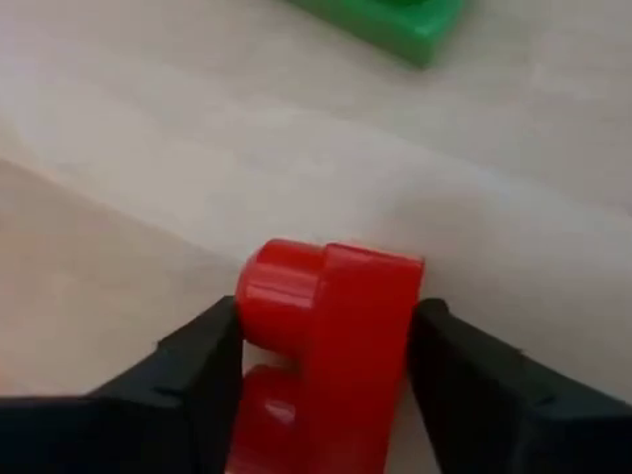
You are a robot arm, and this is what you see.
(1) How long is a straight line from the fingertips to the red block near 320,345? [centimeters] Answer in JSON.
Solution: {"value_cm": 2.8}
